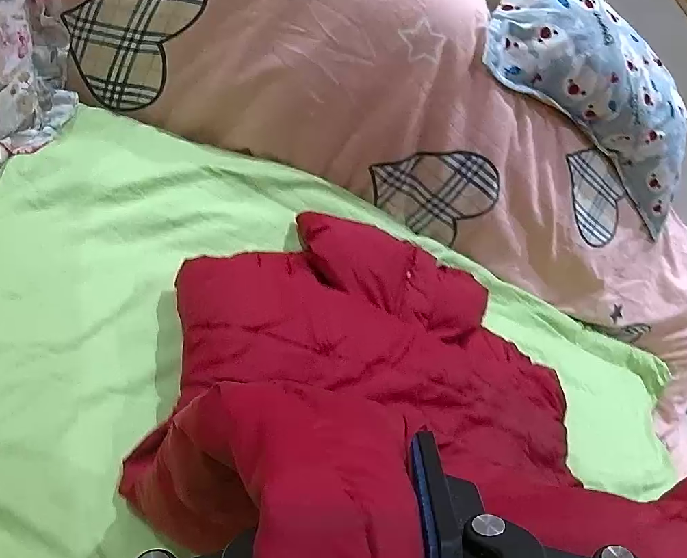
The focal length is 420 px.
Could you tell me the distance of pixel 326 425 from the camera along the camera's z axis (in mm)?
99

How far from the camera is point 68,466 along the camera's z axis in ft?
0.699

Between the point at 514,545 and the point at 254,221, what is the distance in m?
0.427

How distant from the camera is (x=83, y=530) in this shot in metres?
0.189

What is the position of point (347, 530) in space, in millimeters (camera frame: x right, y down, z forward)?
(0, 45, 67)

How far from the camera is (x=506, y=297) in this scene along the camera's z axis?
61.1 cm

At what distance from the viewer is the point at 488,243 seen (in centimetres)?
57.4

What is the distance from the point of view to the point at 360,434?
9.8 centimetres

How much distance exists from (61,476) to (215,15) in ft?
1.504

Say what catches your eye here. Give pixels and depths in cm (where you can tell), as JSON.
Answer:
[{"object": "green sheet", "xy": [0, 316]}, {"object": "red jacket", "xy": [349, 364]}, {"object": "pink quilt", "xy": [308, 42], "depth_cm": 41.4}]

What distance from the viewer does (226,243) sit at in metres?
0.422

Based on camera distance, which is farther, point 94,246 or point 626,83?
point 626,83

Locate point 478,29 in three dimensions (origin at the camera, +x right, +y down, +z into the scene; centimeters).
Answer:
(14.8, -29.7, 41.4)

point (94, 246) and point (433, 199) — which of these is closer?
point (94, 246)

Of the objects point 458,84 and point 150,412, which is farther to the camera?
point 458,84

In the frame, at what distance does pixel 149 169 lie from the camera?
0.417m

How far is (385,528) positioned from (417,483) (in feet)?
0.062
